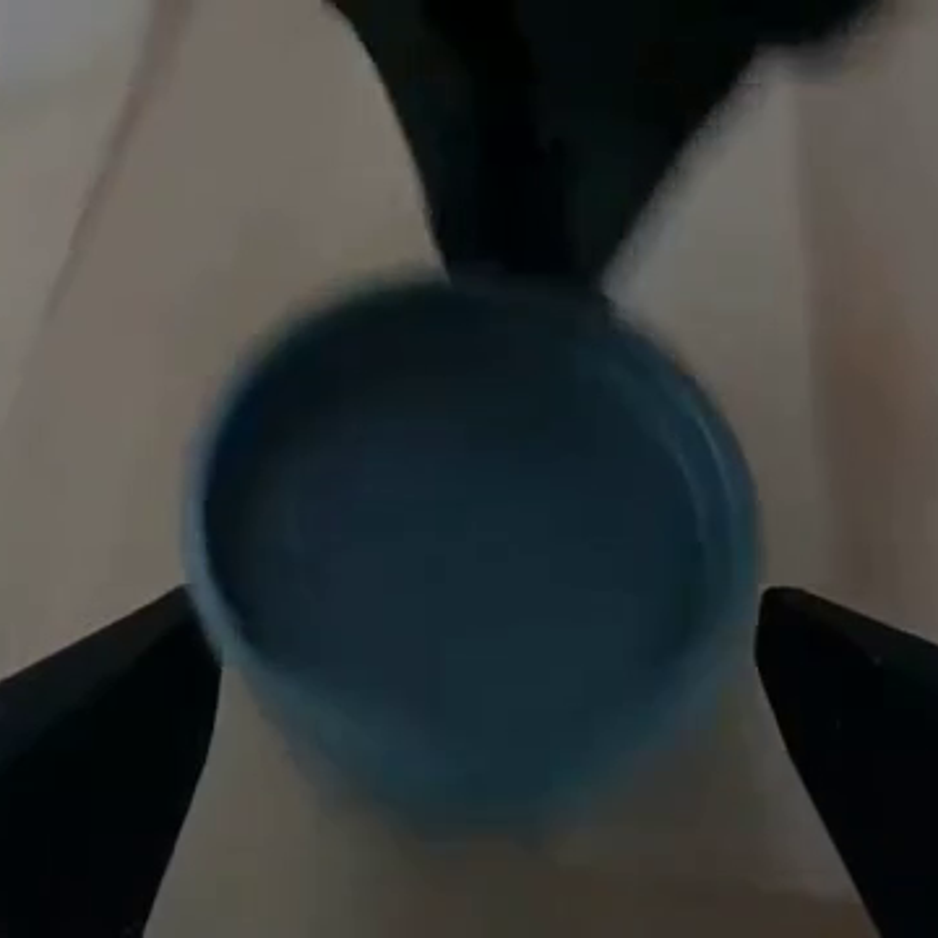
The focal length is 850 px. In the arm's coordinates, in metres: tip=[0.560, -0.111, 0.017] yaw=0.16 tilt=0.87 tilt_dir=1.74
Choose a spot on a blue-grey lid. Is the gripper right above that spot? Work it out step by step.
Blue-grey lid: at (478, 545)
Going straight down, the gripper lands at: (508, 624)
Offset right in the image ≈ -0.004 m
Offset up in the image ≈ 0.005 m
Image right, in the arm's axes = (cos(yaw), sin(yaw)) = (cos(0.16), sin(0.16)) = (0.987, 0.159)
Image up, in the arm's axes = (-sin(yaw), cos(yaw)) = (-0.159, 0.987)
Move = offset right · image right + offset up · image up = -0.004 · (0.987, 0.159) + 0.005 · (-0.159, 0.987) = (-0.005, 0.004) m
Target = tip + move = (0.560, -0.111) + (-0.005, 0.004) = (0.555, -0.107) m
Distance to move = √((-0.005)² + 0.004²) = 0.006 m
Lined up (within 0.02 m)? 0.006 < 0.02, so yes
